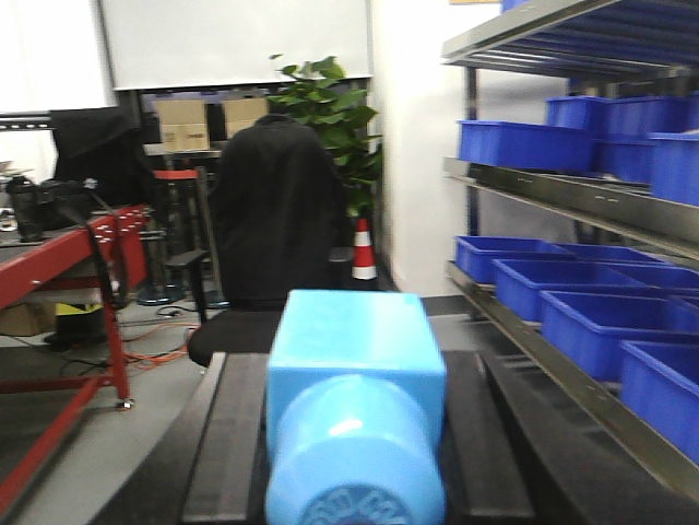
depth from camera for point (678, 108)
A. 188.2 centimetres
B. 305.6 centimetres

A

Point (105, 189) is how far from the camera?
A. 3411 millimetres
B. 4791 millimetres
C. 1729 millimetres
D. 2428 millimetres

D

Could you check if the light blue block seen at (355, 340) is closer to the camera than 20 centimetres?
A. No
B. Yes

B

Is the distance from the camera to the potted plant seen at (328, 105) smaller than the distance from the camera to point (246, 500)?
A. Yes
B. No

B

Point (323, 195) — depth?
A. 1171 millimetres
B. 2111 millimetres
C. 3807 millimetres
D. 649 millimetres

B

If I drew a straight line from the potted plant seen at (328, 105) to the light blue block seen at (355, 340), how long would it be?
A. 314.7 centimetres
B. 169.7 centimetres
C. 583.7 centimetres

A

